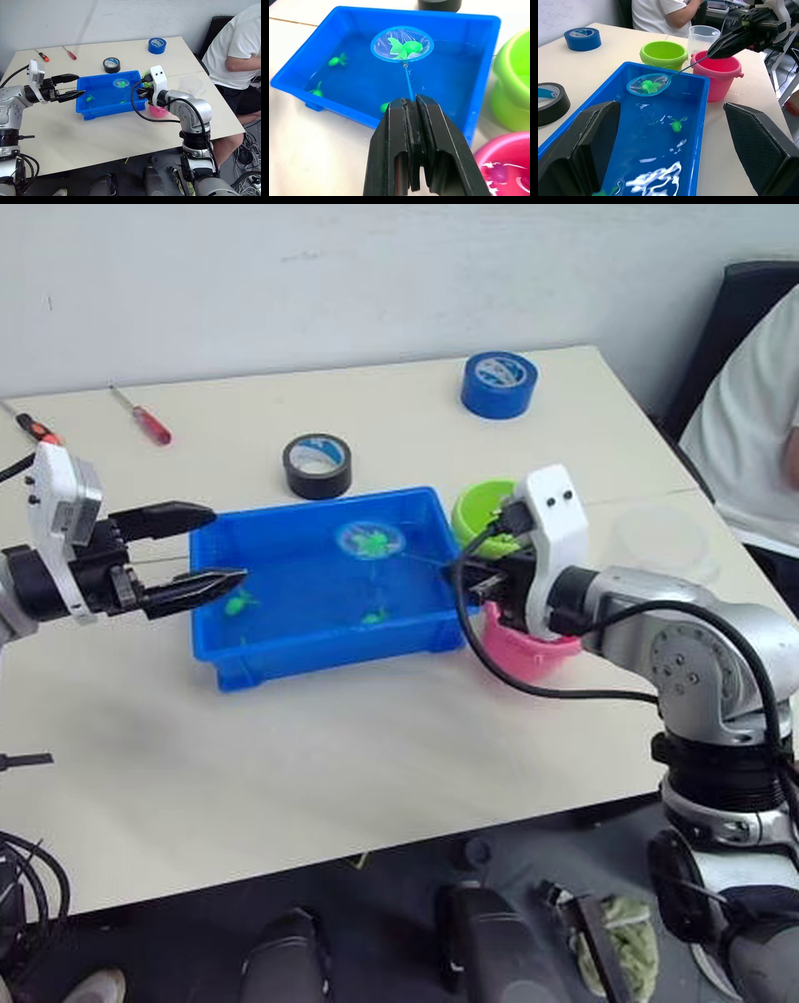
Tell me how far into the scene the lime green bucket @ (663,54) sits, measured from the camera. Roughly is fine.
44 centimetres
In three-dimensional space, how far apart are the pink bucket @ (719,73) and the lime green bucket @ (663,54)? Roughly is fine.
19 centimetres
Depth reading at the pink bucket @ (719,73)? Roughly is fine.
31 centimetres
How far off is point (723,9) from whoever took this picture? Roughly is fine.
116 centimetres
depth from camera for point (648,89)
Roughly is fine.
31 centimetres
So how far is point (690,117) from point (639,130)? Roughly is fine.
10 centimetres
